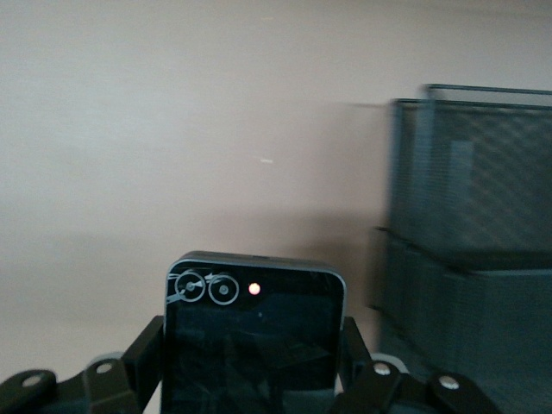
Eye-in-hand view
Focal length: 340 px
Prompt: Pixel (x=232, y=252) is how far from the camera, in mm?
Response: Approx. 351 millimeters

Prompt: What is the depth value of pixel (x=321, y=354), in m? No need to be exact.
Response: Approx. 0.14 meters

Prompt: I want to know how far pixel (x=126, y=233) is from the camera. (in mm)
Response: Approx. 339 millimeters

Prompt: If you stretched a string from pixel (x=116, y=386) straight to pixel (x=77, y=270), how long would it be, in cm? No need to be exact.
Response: Approx. 28 centimeters

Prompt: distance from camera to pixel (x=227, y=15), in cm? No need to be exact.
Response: Approx. 32 centimeters

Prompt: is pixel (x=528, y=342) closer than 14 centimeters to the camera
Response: No

